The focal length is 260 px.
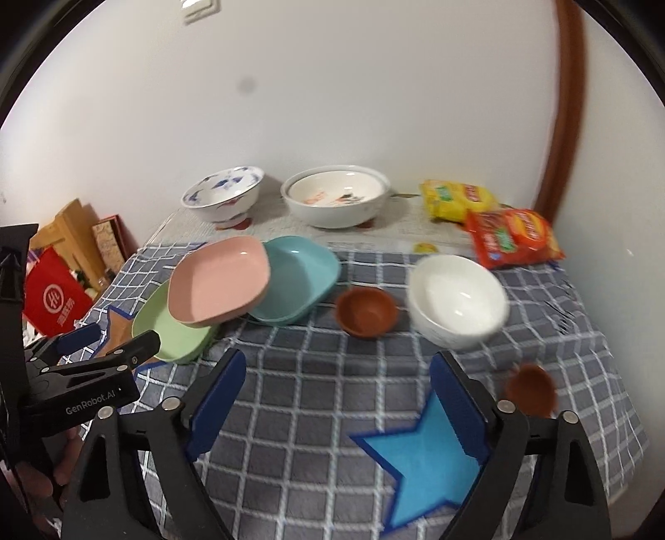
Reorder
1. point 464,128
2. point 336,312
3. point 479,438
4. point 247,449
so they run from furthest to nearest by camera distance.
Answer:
point 464,128 > point 336,312 > point 247,449 > point 479,438

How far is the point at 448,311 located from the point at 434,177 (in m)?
0.364

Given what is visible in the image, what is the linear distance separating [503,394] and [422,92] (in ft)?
1.757

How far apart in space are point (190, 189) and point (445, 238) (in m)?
0.528

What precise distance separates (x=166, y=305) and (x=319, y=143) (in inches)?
16.97

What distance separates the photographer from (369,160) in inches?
19.99

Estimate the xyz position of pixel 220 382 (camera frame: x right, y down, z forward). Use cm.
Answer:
(-4.2, 3.6, 8.1)

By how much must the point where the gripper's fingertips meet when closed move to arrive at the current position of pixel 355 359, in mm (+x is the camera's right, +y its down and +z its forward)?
(17, 42, 126)

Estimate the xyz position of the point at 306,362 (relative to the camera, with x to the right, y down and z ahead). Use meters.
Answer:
(-0.032, 0.082, 0.256)

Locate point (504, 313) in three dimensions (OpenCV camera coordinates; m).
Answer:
(0.181, 0.033, 0.234)

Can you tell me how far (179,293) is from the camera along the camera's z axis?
298mm

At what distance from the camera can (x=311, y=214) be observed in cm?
40.0

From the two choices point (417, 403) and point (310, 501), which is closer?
point (310, 501)

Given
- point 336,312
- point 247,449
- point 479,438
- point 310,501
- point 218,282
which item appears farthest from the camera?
point 218,282

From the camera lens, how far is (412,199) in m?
0.524

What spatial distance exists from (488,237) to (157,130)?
29.91 inches

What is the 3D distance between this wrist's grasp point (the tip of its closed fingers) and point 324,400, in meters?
0.140

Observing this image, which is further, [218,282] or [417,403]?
[218,282]

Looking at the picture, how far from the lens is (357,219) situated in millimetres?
409

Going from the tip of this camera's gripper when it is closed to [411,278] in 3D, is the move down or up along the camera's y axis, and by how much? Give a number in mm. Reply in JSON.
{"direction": "up", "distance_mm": 42}

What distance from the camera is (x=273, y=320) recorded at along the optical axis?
0.939 feet

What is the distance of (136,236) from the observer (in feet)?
2.170

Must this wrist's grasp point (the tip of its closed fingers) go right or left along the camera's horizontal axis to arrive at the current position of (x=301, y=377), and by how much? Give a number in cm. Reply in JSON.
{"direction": "left", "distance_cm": 3.9}

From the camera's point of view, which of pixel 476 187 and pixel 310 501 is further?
pixel 476 187

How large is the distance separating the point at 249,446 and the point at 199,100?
2.114 ft

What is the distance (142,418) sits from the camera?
56 millimetres

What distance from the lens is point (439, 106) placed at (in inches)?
15.92
